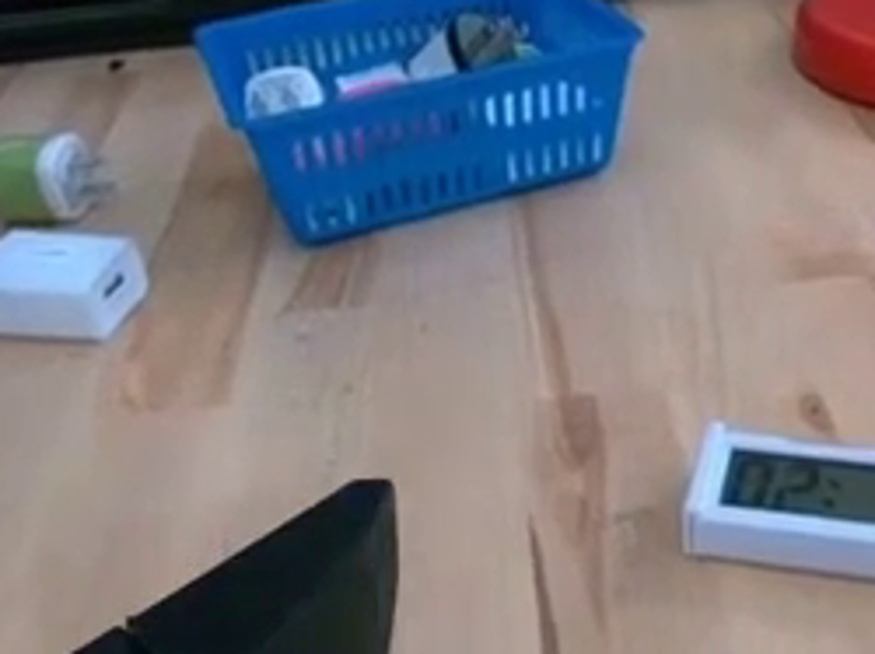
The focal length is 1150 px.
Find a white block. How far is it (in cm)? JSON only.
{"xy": [54, 285], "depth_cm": 37.1}
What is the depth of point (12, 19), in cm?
61.3
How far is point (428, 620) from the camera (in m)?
0.272
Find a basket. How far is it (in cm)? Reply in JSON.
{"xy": [435, 145], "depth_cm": 41.1}
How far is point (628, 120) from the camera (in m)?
0.494
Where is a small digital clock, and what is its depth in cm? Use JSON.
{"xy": [817, 508], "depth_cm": 27.6}
